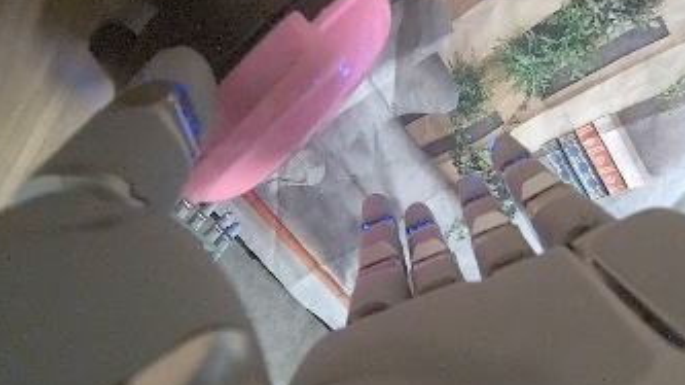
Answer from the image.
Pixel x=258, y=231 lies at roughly 121.6 centimeters from the camera.
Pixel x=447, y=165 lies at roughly 89.1 centimeters from the camera.
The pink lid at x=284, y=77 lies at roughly 13.7 centimeters from the camera.
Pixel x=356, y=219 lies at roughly 104.6 centimeters from the camera.
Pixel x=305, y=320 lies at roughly 130.0 centimeters from the camera.
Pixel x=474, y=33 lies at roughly 70.2 centimeters from the camera.
